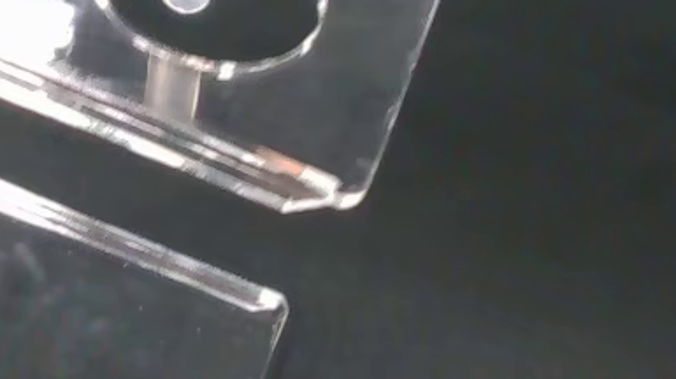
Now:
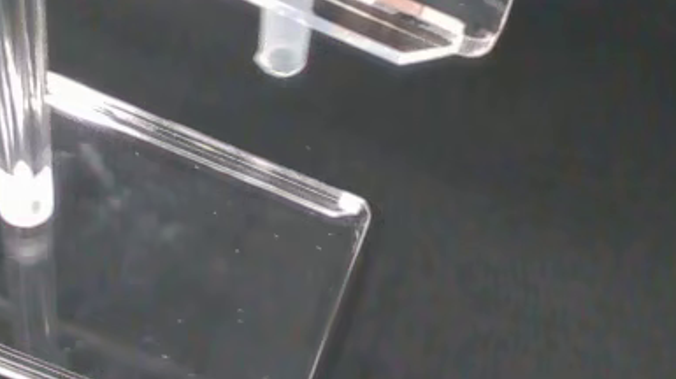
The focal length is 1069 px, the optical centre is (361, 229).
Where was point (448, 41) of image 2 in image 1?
[323, 195]
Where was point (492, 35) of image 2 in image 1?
[361, 191]
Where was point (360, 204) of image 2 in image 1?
[278, 299]
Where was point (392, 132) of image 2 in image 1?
[310, 229]
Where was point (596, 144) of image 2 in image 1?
[499, 241]
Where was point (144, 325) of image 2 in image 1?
out of view
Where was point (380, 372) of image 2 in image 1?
out of view
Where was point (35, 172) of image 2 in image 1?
out of view
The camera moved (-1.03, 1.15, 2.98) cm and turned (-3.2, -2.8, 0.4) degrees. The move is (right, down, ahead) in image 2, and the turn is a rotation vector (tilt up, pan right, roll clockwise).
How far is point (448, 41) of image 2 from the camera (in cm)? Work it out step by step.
Match in image 1: (323, 195)
Lens distortion: small
With the camera's turn undone = (323, 195) rotated by (3.2, 2.8, -0.4) degrees = (375, 135)
Shift in y = 135 - 41 = 94 px
Pixels from centre = 135 - 229 = -94 px
Depth = (focal length * move down - pixels from centre * move ahead) / shift = (1069 * 1.15 - (-94) * 2.98) / 94 = (1229.35 - (-280.12)) / 94 = 1509.47 / 94 = 16.1 cm
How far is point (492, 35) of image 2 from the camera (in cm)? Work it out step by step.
Match in image 1: (361, 191)
Lens distortion: small
With the camera's turn undone = (361, 191) rotated by (3.2, 2.8, -0.4) degrees = (413, 131)
Shift in y = 131 - 35 = 96 px
Pixels from centre = 131 - 229 = -98 px
Depth = (focal length * move down - pixels from centre * move ahead) / shift = (1069 * 1.15 - (-98) * 2.98) / 96 = (1229.35 - (-292.04)) / 96 = 1521.39 / 96 = 15.8 cm
